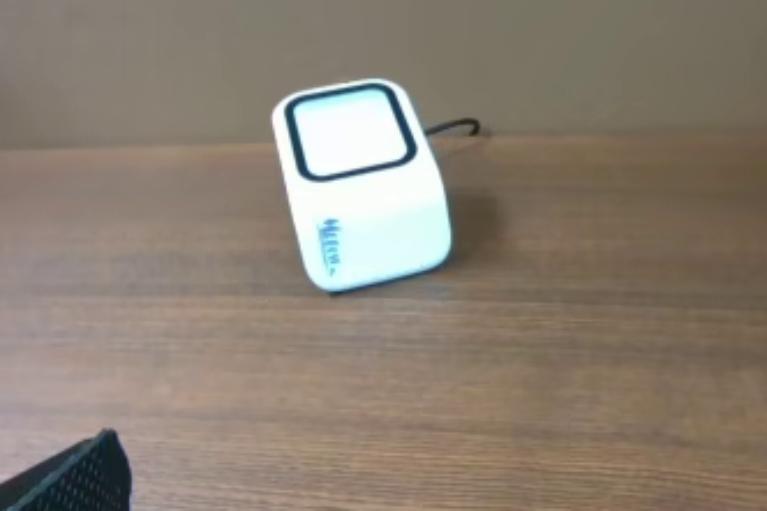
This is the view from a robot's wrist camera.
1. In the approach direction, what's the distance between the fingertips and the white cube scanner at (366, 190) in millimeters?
321 mm
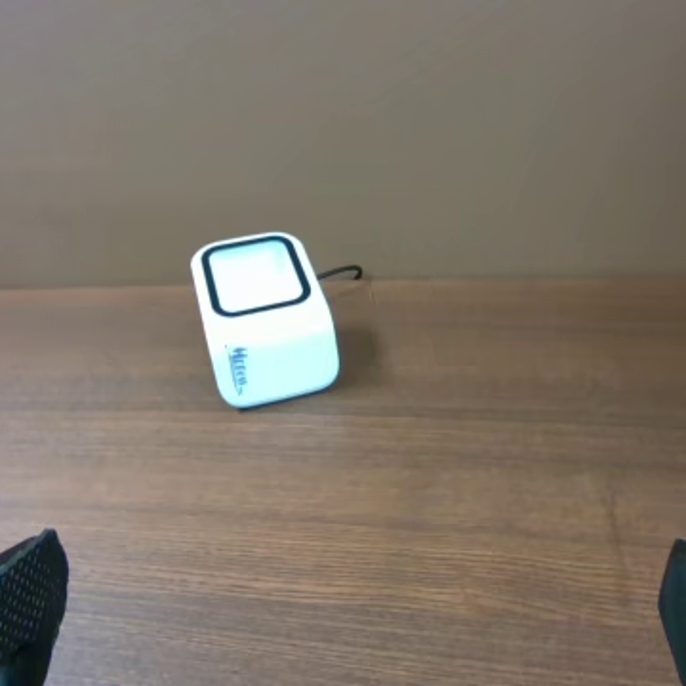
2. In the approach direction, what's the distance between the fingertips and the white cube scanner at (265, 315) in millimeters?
328 mm
